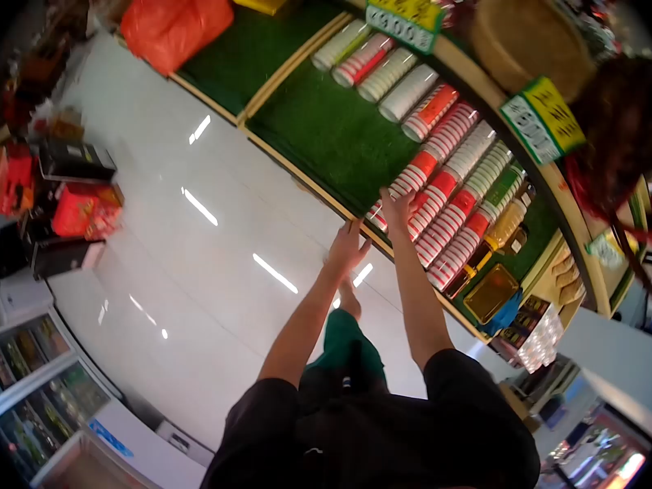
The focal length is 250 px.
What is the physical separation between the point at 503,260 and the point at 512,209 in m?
0.208

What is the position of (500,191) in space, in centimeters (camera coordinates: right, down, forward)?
(55.5, -16.6, 64.6)

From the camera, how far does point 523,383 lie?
1586 mm

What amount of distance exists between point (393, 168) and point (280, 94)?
17.17 inches

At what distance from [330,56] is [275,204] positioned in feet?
4.844

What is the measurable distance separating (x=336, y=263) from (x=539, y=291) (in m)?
1.091

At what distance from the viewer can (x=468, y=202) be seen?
2.192 ft

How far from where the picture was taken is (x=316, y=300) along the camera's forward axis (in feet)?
1.597

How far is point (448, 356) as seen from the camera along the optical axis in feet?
1.110

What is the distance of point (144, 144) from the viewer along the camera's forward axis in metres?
1.818

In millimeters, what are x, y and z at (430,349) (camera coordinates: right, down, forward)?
(185, 187, 393)

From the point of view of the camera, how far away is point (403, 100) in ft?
2.053

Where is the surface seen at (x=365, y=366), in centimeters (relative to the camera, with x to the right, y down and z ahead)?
(10.5, 32.2, 60.0)

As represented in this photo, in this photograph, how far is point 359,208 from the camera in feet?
2.441

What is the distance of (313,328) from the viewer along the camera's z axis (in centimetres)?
44.1

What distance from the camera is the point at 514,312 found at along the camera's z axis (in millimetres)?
725

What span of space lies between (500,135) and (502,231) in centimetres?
42.7
